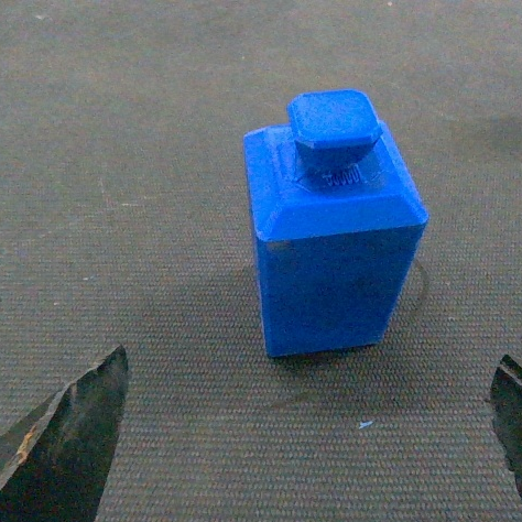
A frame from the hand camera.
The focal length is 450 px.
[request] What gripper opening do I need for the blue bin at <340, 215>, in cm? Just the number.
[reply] 4.7
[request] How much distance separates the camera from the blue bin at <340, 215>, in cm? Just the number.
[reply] 11.8
